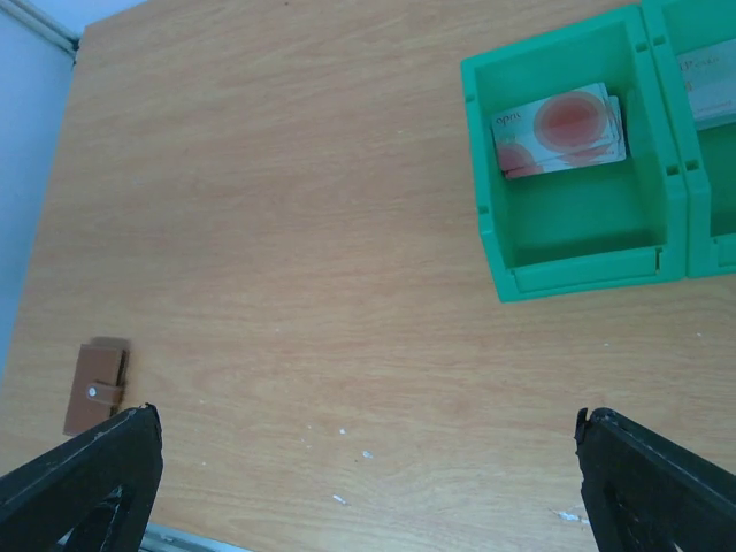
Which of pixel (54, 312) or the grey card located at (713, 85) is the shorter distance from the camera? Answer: the grey card located at (713, 85)
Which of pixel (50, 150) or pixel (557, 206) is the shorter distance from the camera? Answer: pixel (557, 206)
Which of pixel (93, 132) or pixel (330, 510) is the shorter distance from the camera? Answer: pixel (330, 510)
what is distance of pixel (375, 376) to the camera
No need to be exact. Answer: roughly 40 cm
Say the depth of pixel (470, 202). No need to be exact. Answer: roughly 40 cm
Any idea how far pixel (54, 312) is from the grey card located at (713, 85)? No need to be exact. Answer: roughly 75 cm
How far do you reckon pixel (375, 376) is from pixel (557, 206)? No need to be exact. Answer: roughly 21 cm
